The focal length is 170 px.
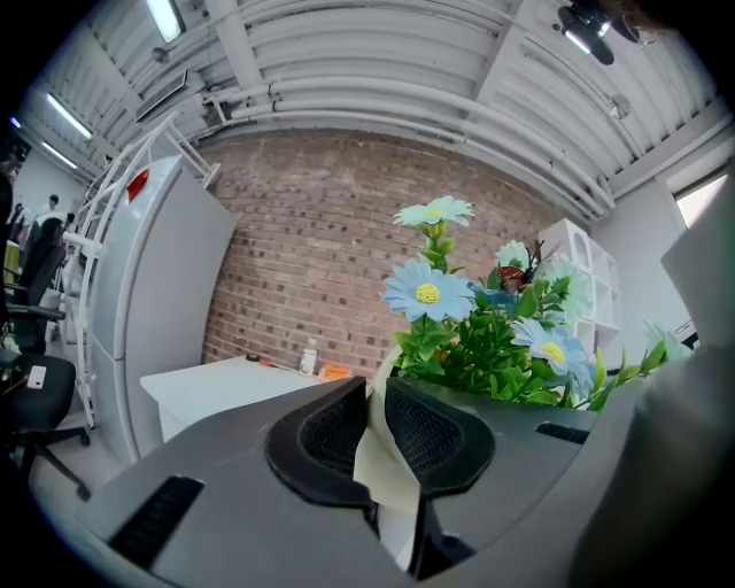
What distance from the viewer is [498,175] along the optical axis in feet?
3.622

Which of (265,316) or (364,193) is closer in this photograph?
(265,316)

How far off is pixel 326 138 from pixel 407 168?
68.8cm

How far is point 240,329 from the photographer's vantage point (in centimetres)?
84.9

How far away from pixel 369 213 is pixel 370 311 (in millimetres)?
583

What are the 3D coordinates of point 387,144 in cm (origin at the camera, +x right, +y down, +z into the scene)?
(12.4, -114.3, 108.1)

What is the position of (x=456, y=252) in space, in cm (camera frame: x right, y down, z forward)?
(51.3, -25.2, 97.2)

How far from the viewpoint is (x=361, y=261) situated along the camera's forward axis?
93.7 cm

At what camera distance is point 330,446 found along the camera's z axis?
6.1 cm

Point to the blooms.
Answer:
(426, 293)

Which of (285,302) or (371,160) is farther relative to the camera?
(371,160)

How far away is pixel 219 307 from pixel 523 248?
50.55 inches

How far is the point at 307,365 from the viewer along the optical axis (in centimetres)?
74.9

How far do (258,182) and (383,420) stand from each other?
4.905 feet

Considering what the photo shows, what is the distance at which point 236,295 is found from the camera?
0.875 m

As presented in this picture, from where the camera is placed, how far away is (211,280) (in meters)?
0.784

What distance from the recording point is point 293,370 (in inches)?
31.10

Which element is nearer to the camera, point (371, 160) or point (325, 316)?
point (325, 316)
